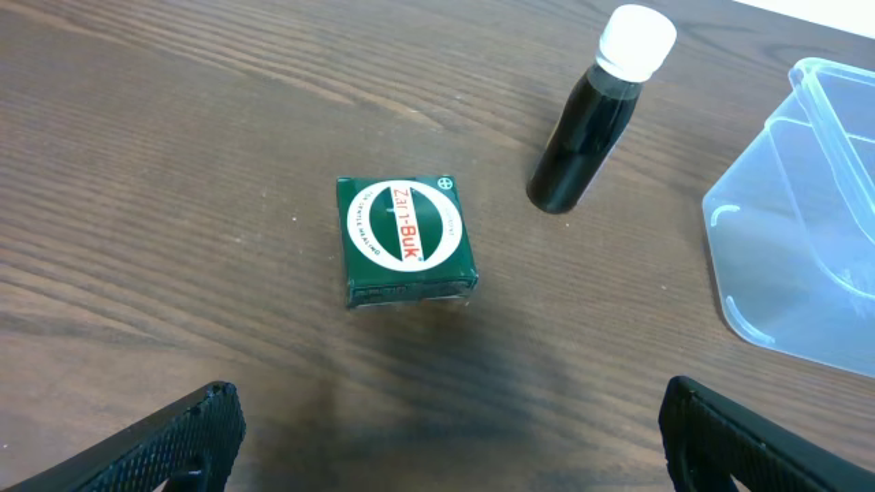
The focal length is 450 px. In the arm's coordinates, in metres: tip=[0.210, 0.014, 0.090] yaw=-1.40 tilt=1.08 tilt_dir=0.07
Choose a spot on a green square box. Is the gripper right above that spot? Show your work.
Green square box: at (404, 239)
Where the gripper would land: (390, 476)
Offset right in the image ≈ -0.003 m
Offset up in the image ≈ 0.097 m
Image right, in the arm's axes = (cos(yaw), sin(yaw)) = (cos(-1.40), sin(-1.40)) = (0.170, -0.985)
Image up, in the arm's axes = (-sin(yaw), cos(yaw)) = (0.985, 0.170)
Move = offset right × image right + offset up × image up = -0.003 × (0.170, -0.985) + 0.097 × (0.985, 0.170) = (0.095, 0.019) m
Goal = tip + move = (0.210, 0.014) + (0.095, 0.019) = (0.305, 0.033) m
Length of the move = √(0.095² + 0.019²) = 0.097 m
Lined up (within 0.02 m)? 0.097 ≥ 0.02, so no
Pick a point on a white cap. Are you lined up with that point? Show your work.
White cap: at (637, 43)
Where the gripper would land: (390, 476)
Offset right in the image ≈ 0.087 m
Offset up in the image ≈ 0.157 m
Image right, in the arm's axes = (cos(yaw), sin(yaw)) = (cos(-1.40), sin(-1.40)) = (0.170, -0.985)
Image up, in the arm's axes = (-sin(yaw), cos(yaw)) = (0.985, 0.170)
Move = offset right × image right + offset up × image up = 0.087 × (0.170, -0.985) + 0.157 × (0.985, 0.170) = (0.169, -0.059) m
Goal = tip + move = (0.210, 0.014) + (0.169, -0.059) = (0.379, -0.045) m
Length of the move = √(0.169² + (-0.059)²) = 0.179 m
Lined up (within 0.02 m)? 0.179 ≥ 0.02, so no
